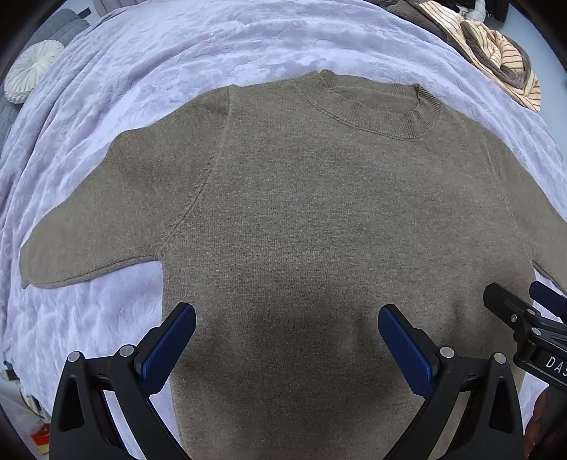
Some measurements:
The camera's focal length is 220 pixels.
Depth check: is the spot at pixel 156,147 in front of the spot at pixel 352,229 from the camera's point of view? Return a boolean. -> false
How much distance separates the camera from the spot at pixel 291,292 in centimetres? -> 15.0 cm
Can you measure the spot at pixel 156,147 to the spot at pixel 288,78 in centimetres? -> 16.4 cm
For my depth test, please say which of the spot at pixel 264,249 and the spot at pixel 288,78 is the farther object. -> the spot at pixel 288,78
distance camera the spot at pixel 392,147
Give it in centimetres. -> 17.8 cm
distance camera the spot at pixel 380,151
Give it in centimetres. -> 17.8 cm
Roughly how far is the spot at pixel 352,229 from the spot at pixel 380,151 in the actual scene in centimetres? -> 8.6 cm
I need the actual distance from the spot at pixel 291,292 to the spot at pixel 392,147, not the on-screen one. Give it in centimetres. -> 16.3 cm
